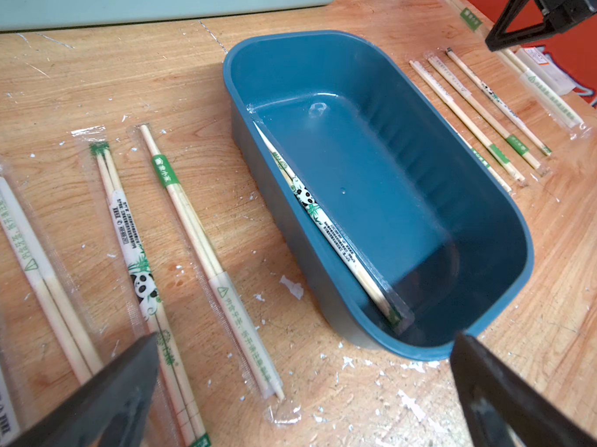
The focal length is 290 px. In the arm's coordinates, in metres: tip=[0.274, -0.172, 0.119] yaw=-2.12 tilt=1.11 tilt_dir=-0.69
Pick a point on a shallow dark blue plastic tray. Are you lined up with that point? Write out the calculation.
Shallow dark blue plastic tray: pixel (374, 151)
Where the gripper would land if lowered straight down: (258, 374)
Offset right in the image: about 0.101 m
Offset up in the image: about 0.181 m
Image right, in the arm's axes = (cos(yaw), sin(yaw)) = (cos(-2.12), sin(-2.12)) = (-0.522, -0.853)
Image up, in the arm's axes = (-sin(yaw), cos(yaw)) = (0.853, -0.522)
Move = offset right * image right + offset up * image up = 0.101 * (-0.522, -0.853) + 0.181 * (0.853, -0.522) = (0.102, -0.181) m
Target = tip + move = (0.274, -0.172) + (0.102, -0.181) = (0.376, -0.353) m
Length of the move = sqrt(0.102^2 + (-0.181)^2) = 0.208 m
Lined up (within 0.02 m)? 0.208 >= 0.02, so no
